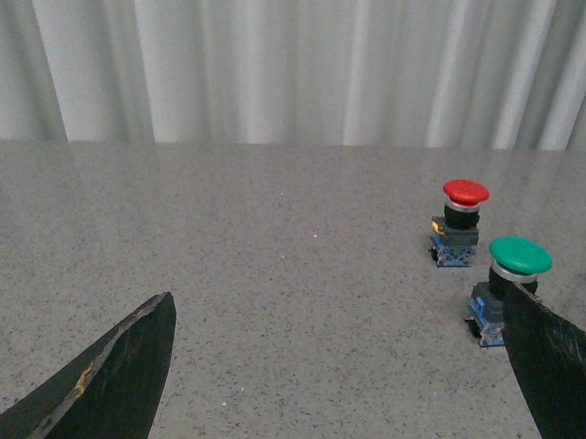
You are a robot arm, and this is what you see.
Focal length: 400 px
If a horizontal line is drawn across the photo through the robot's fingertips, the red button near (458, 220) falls above it.
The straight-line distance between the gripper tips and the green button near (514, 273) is 8.2 inches.
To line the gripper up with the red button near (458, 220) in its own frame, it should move 5.4 inches to the right and 4.3 inches down.
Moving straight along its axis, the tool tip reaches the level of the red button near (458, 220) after 8.9 inches.
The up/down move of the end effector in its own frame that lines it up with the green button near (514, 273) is 3.6 inches down.
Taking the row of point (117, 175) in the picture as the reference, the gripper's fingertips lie below it.
